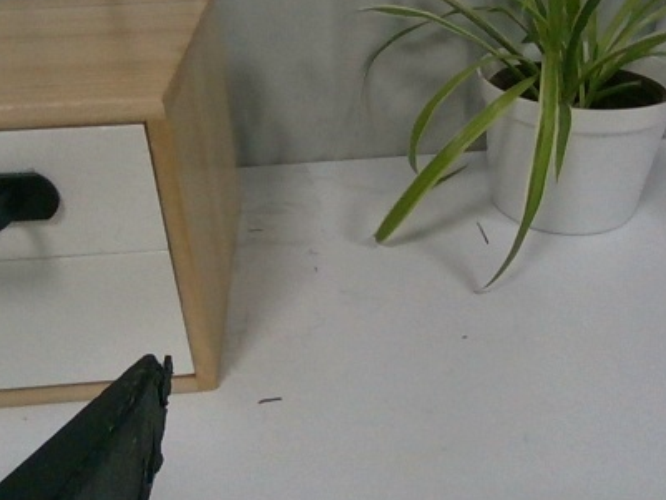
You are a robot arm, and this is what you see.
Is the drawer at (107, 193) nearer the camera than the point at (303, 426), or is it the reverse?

Pretty sure it's the drawer at (107, 193).

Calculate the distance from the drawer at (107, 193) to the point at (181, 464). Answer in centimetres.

Somewhere around 17.2 cm.

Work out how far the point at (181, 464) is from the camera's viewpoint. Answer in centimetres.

Roughly 41.5 cm.

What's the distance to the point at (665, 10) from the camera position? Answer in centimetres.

That's 57.4 cm.

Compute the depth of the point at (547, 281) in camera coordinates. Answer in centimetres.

Its depth is about 54.3 cm.

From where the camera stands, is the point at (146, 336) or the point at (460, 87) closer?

The point at (146, 336) is nearer the lens.

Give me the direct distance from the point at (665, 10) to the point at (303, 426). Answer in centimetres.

It comes to 48.0 cm.

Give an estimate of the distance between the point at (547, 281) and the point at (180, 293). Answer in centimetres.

That's roughly 30.2 cm.

